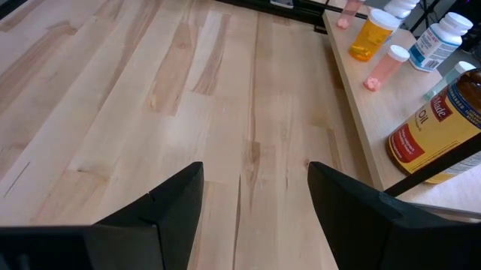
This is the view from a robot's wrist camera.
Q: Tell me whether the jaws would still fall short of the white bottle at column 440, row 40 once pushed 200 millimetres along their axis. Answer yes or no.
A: Yes
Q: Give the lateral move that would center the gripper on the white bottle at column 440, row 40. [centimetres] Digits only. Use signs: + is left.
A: -29.9
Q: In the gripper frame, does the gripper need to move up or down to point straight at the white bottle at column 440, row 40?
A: up
